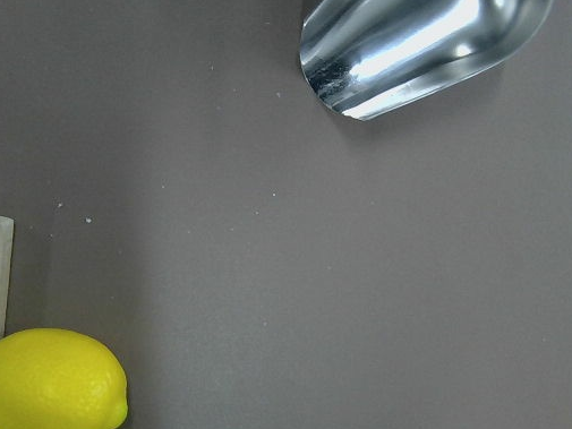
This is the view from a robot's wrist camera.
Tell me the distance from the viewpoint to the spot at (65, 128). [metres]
About 0.324 meters
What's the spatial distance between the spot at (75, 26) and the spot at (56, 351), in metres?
About 0.194 meters
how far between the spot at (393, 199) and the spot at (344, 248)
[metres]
About 0.046 meters
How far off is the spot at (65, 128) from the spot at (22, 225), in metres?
About 0.068 meters
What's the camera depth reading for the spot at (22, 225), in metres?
About 0.329 meters
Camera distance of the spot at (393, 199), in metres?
About 0.350 meters
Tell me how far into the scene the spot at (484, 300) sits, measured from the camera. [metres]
About 0.366 meters
